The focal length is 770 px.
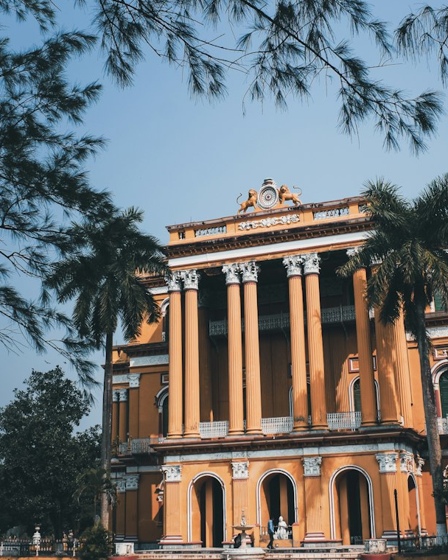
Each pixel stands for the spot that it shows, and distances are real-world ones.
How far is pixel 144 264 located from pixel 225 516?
12802mm

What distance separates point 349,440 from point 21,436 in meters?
18.3

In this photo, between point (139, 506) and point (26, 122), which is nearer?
point (26, 122)

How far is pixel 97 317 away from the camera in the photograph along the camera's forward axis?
29689mm

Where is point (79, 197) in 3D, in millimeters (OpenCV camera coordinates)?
(-1305, -741, 7071)

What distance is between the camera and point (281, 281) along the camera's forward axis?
3756cm

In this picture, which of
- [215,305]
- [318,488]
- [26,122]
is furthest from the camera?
[215,305]

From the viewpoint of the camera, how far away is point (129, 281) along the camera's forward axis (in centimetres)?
2522

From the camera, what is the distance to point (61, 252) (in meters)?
7.08

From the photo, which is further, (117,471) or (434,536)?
(117,471)

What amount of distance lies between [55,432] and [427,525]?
1932cm

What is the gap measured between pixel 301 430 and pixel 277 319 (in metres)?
7.08

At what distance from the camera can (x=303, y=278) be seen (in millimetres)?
34834

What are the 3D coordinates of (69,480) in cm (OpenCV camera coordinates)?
(-806, 1045, 3999)

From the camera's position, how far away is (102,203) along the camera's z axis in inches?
281

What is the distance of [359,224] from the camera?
3288 cm

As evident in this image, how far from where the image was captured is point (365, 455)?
30433mm

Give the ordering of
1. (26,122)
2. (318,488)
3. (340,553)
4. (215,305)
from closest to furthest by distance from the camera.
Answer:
1. (26,122)
2. (340,553)
3. (318,488)
4. (215,305)

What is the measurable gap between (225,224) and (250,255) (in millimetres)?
2128

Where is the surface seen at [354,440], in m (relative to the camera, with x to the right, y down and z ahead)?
(5.21, 6.43, 30.59)

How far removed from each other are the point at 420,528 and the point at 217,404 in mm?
11333

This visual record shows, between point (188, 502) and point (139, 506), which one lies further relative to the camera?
point (139, 506)

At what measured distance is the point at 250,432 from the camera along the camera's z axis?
32.3 m
